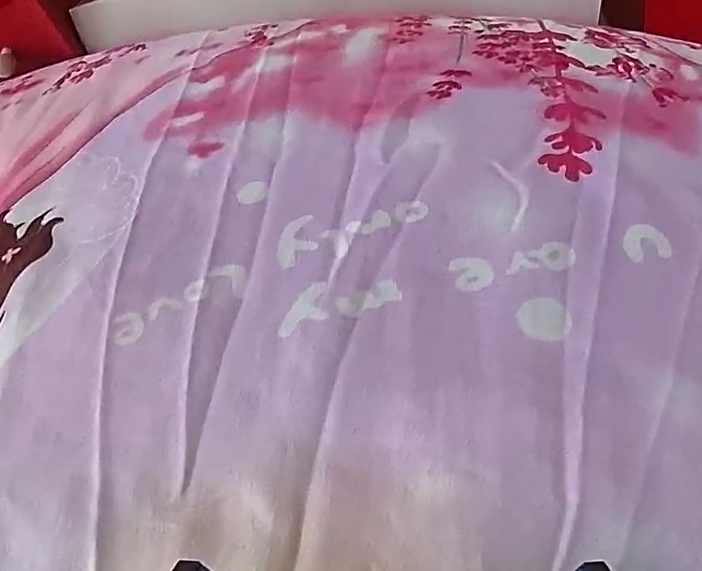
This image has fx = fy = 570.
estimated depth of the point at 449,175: 9 inches
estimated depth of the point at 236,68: 13 inches
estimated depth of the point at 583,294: 8 inches
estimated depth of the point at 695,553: 5 inches
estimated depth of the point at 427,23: 14 inches
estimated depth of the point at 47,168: 12 inches
